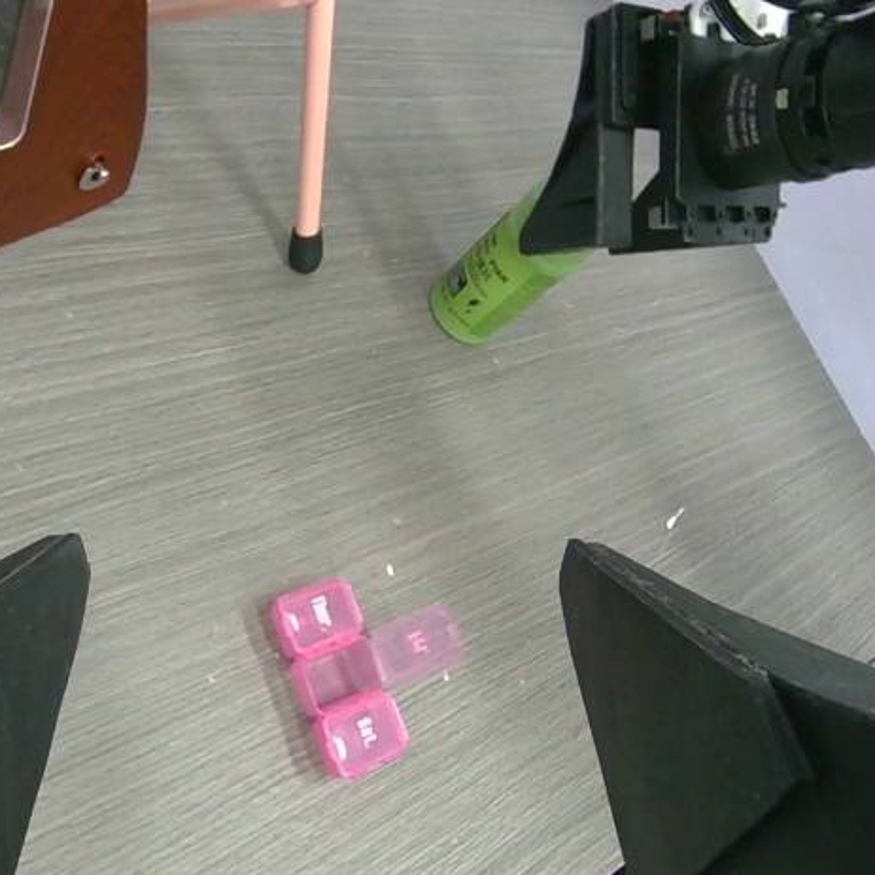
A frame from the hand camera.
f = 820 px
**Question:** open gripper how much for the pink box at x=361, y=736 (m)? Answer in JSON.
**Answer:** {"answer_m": 0.041}

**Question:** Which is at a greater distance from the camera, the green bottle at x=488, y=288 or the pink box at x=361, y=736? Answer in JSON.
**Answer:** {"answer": "green bottle"}

